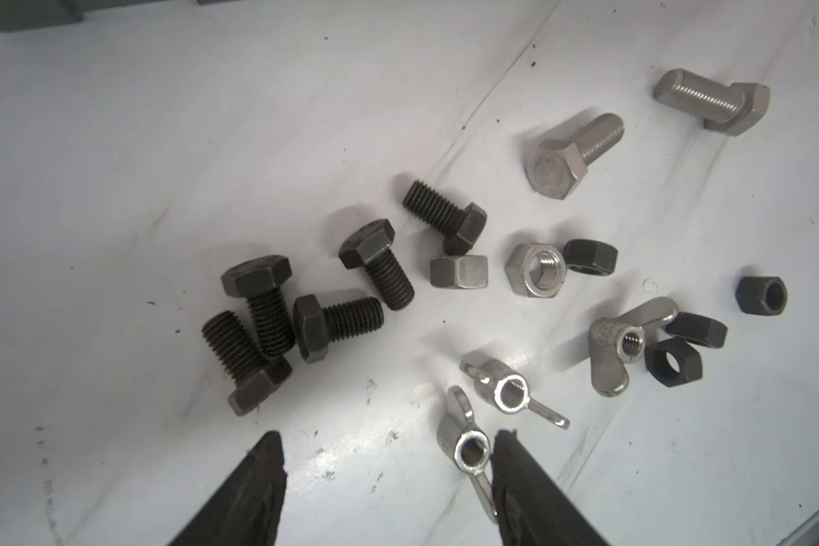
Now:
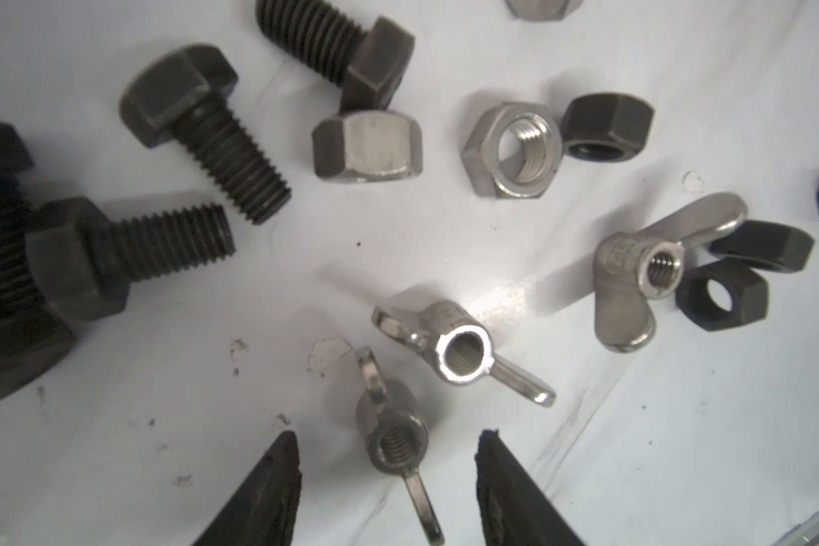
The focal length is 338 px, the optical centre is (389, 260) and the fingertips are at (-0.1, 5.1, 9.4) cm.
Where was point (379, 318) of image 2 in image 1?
[465, 367]
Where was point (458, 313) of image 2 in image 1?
[506, 368]
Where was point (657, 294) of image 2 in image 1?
[629, 360]
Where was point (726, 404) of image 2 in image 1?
[689, 444]
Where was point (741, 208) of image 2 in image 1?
[674, 307]
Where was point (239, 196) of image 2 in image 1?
[390, 296]
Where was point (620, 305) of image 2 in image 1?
[606, 366]
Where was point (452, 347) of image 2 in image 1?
[505, 389]
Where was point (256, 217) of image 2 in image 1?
[397, 307]
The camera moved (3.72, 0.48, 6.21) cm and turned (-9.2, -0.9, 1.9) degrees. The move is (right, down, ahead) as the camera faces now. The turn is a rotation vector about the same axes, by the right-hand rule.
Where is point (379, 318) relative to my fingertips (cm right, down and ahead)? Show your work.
Same point in image 1: (465, 367)
Lens distortion: small
With the camera's turn undone = (465, 367) rotated by (9.2, 0.9, -1.9) degrees = (470, 307)
Shift in x = 470 - 379 = 91 px
Pixels from centre = 470 - 389 = 81 px
Depth = (focal length × move right - pixels from centre × move ahead) / shift = (338 × 3.72 - 81 × 6.21) / 91 = (1257.36 - 503.01) / 91 = 754.35 / 91 = 8.3 cm
Right of the camera = (x - centre x) × depth / focal length = (379 - 389) × 8.3 / 338 = -0.2 cm
Down from the camera = (y - centre y) × depth / focal length = (318 - 260) × 8.3 / 338 = 1.4 cm
From the fingertips = (right, down, depth) - fingertips = (-0.2, 1.4, 8.3) - (-0.1, 5.1, 9.4) = (-0.1, -3.7, -1.1) cm
Between the fingers? no
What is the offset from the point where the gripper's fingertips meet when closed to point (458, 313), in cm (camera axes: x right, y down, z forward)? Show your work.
Same point in image 1: (506, 368)
Lens distortion: small
With the camera's turn undone = (506, 368) rotated by (9.2, 0.9, -1.9) degrees = (510, 307)
Shift in x = 510 - 458 = 52 px
Pixels from centre = 510 - 389 = 121 px
Depth = (focal length × move right - pixels from centre × move ahead) / shift = (338 × 3.72 - 121 × 6.21) / 52 = (1257.36 - 751.41) / 52 = 505.95 / 52 = 9.7 cm
Right of the camera = (x - centre x) × depth / focal length = (458 - 389) × 9.7 / 338 = 2.0 cm
Down from the camera = (y - centre y) × depth / focal length = (313 - 260) × 9.7 / 338 = 1.5 cm
From the fingertips = (right, down, depth) - fingertips = (2.0, 1.5, 9.7) - (-0.1, 5.1, 9.4) = (2.1, -3.6, 0.3) cm
Between the fingers? no
